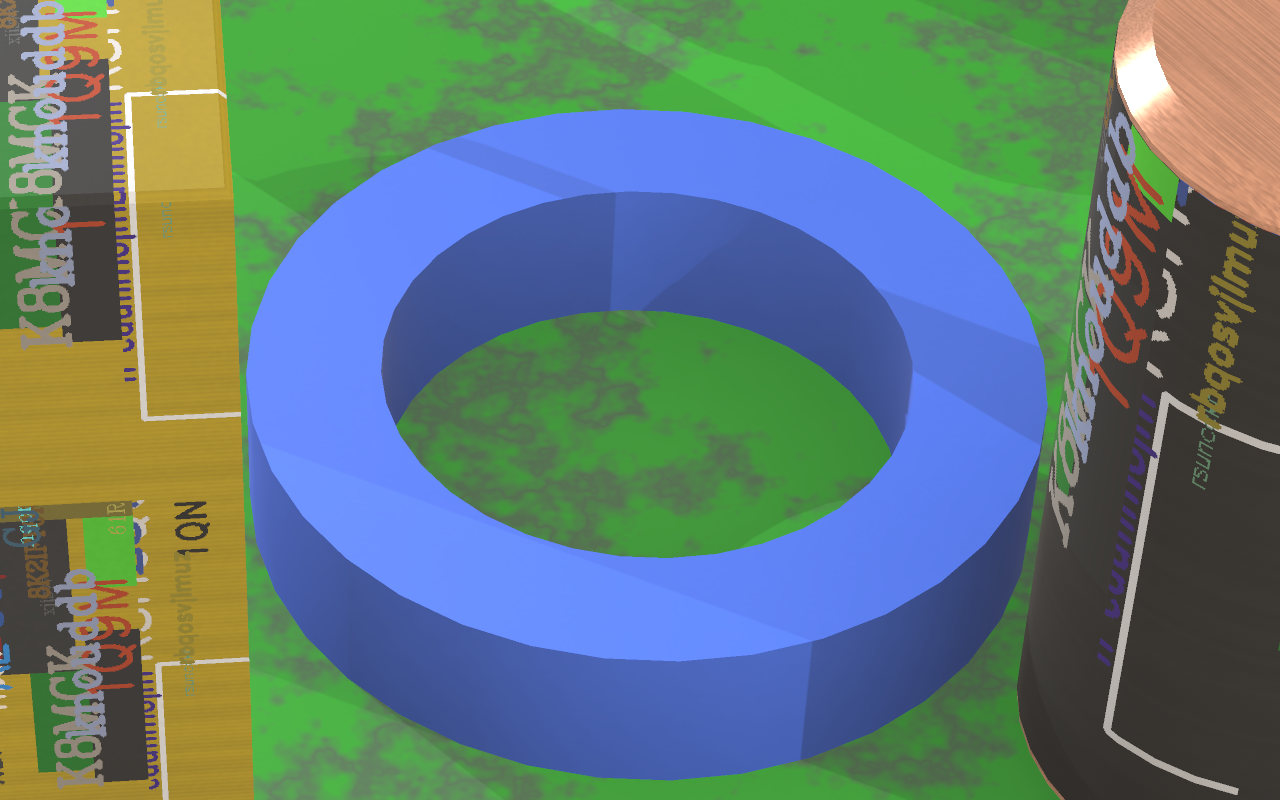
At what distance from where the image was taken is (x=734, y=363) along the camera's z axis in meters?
0.636

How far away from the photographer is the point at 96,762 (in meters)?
0.446

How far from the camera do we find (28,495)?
1.371 ft

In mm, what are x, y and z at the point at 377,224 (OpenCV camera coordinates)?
(-39, -26, 619)

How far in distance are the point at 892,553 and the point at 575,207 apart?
0.085 meters

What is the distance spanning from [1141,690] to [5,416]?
18.8 centimetres

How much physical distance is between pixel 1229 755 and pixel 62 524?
7.23 inches

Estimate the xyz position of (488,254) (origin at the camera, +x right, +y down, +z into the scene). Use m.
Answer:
(-0.023, -0.022, 0.625)

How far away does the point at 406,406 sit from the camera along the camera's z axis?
2.053 feet

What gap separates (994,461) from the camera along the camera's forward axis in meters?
0.589

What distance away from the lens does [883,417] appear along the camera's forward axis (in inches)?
24.56

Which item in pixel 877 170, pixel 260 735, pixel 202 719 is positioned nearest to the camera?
pixel 202 719

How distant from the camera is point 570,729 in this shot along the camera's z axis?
0.570 meters

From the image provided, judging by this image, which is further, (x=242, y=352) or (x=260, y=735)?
(x=242, y=352)

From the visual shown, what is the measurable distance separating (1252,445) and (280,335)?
15.8 cm

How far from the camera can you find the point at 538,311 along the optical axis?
63.9cm

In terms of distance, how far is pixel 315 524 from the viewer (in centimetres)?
57.4

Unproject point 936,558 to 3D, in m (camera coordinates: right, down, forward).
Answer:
(0.040, 0.022, 0.575)

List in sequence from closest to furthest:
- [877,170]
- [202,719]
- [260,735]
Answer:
[202,719]
[260,735]
[877,170]

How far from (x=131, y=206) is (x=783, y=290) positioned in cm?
24.9

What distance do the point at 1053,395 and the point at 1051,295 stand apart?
0.022 m

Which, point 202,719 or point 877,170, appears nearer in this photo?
point 202,719

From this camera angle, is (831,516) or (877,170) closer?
(831,516)
